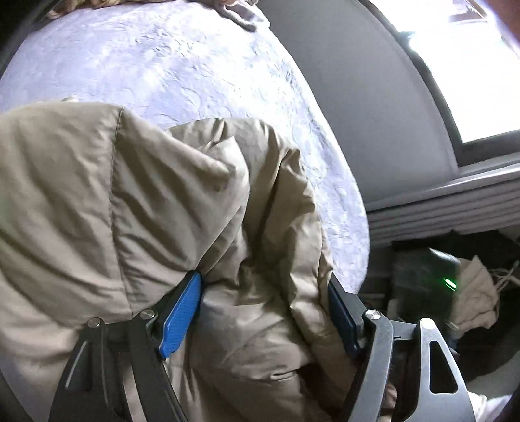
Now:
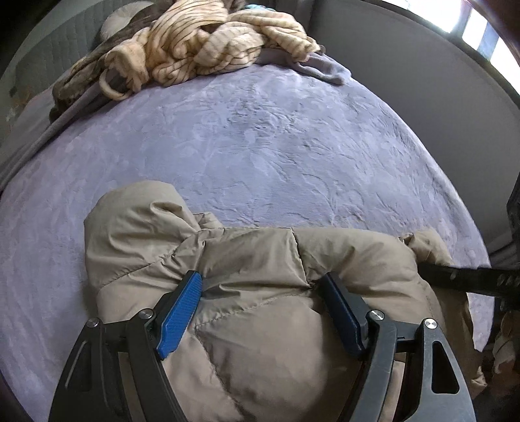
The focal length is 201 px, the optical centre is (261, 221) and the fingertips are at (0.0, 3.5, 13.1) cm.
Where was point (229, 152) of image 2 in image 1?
[126, 65]
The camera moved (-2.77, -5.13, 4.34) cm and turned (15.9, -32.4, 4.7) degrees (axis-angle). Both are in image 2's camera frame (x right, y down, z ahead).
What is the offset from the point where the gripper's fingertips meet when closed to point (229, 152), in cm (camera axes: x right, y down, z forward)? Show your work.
Match in image 1: (126, 65)
Lens distortion: too large to triangulate
Depth by eye ≈ 25.6 cm
Right of the camera ≈ -4.3 cm
Down from the camera ≈ -9.2 cm
Offset = (right, down, depth) − fingertips = (-4.3, -9.2, 25.6) − (0.0, 3.5, 13.1) = (-4.3, -12.7, 12.5) cm
Is that point where the fingertips would close? no
